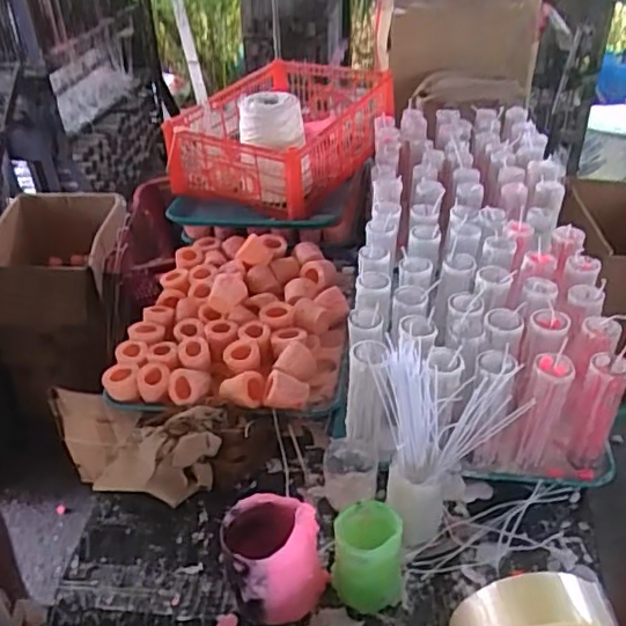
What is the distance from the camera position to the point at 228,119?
1520mm

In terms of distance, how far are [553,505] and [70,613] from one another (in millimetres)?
542

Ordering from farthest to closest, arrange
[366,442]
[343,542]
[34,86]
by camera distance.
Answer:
1. [34,86]
2. [366,442]
3. [343,542]

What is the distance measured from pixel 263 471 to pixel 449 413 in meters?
0.248

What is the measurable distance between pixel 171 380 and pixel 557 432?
1.661 feet

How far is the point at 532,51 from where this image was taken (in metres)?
1.661

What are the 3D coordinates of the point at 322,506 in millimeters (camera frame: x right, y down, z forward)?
(11, 230, 791)

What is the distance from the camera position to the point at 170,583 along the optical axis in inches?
27.87

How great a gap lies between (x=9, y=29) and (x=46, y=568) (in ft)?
4.927

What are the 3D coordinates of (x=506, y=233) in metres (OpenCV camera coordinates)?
(0.282, -0.117, 0.981)

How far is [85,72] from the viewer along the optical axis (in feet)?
8.361

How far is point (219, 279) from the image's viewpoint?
3.358 feet

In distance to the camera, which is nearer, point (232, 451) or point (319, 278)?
point (232, 451)

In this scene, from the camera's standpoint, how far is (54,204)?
1776 millimetres

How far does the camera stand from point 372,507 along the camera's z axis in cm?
67.1

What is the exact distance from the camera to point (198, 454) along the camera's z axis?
31.52 inches

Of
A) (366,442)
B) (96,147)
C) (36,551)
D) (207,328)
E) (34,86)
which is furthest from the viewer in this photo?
(96,147)

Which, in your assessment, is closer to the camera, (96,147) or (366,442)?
(366,442)

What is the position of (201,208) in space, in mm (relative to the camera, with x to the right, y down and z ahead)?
(-227, -213, 1365)

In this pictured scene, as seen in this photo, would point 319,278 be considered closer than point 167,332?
No

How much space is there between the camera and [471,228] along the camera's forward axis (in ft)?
3.317

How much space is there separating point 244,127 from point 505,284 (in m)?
0.624

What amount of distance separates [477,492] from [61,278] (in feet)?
3.726
